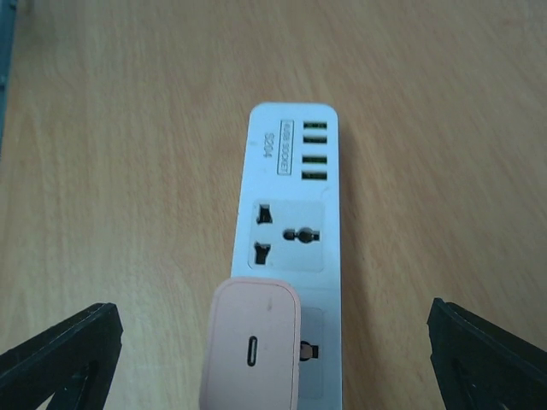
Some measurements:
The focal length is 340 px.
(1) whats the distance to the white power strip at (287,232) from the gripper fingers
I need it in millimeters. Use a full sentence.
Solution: The straight-line distance between the gripper tips and the white power strip at (287,232) is 68 mm.
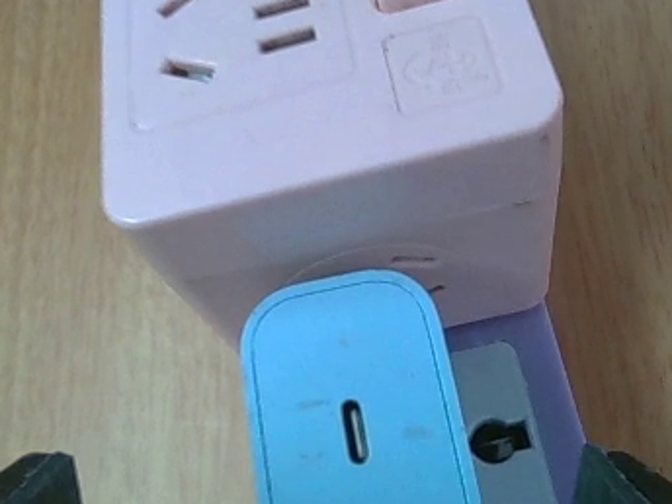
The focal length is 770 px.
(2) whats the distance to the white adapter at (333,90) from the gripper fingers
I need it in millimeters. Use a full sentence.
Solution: The straight-line distance between the gripper tips and the white adapter at (333,90) is 51 mm.
